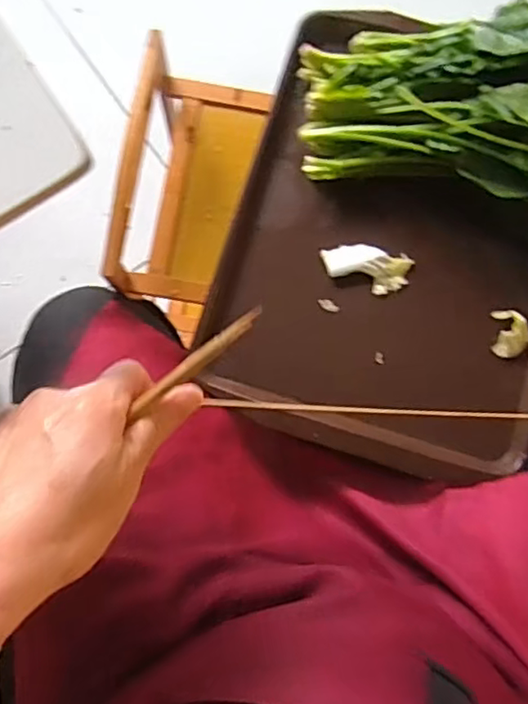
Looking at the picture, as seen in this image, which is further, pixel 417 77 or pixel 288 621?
pixel 417 77

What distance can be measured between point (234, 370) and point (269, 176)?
7.58 inches

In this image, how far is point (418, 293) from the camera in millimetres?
601

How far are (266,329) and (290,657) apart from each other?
0.289 metres

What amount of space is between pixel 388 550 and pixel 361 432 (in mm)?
103

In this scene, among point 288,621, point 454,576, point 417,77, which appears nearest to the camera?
point 288,621

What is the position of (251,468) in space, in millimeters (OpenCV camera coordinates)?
(-10, 99, 540)

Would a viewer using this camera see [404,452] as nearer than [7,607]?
No

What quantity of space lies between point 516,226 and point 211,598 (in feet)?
1.378

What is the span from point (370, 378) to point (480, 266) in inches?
5.94

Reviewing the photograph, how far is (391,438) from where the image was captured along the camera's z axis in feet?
1.844

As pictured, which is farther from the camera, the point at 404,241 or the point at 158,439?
the point at 404,241

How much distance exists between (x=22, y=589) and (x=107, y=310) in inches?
12.80

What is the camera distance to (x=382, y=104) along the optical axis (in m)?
0.577

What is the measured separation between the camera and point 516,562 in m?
0.481

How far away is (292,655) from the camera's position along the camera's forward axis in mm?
391

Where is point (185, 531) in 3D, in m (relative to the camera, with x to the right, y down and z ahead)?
(-0.055, 0.126, 0.452)

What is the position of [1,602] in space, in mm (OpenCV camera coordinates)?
(-104, 98, 256)

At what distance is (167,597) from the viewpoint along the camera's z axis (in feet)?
1.356

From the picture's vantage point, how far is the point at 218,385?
22.67 inches

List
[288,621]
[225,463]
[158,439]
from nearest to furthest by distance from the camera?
[158,439] → [288,621] → [225,463]

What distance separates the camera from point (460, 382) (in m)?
0.595

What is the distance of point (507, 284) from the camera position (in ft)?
1.968
